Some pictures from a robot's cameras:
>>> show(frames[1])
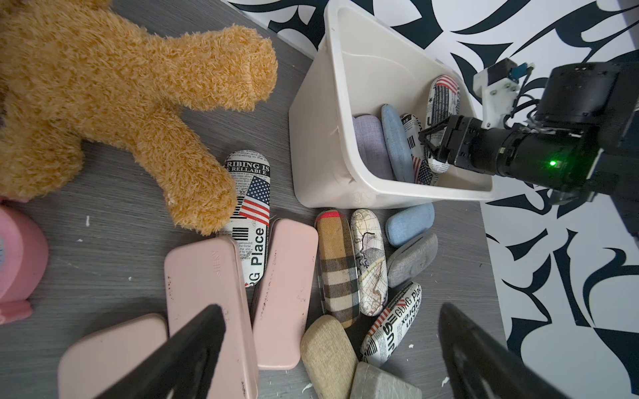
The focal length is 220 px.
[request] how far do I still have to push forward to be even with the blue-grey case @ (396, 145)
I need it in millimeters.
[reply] 307
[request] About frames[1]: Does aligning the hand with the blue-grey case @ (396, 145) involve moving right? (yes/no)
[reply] Yes
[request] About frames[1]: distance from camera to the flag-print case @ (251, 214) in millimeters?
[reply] 276
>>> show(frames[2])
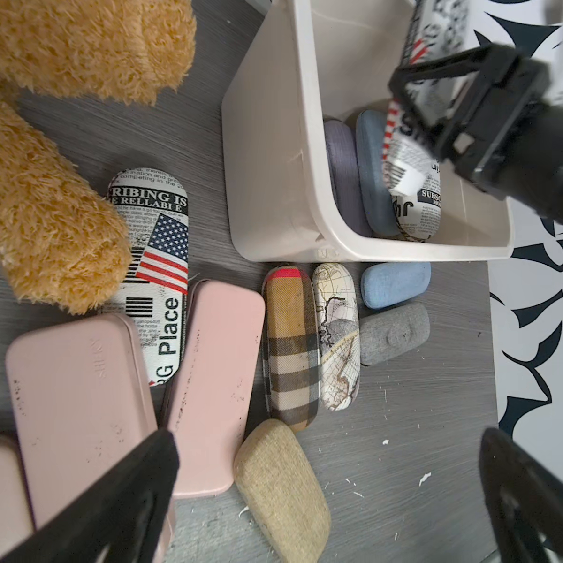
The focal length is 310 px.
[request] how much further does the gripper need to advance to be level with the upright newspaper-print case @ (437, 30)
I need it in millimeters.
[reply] 232
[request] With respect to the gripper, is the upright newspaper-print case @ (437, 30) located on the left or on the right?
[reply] right
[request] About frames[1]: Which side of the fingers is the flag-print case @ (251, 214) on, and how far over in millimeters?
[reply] 91 to the left
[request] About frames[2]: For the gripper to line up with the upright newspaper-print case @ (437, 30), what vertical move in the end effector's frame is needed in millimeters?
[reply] 134 up
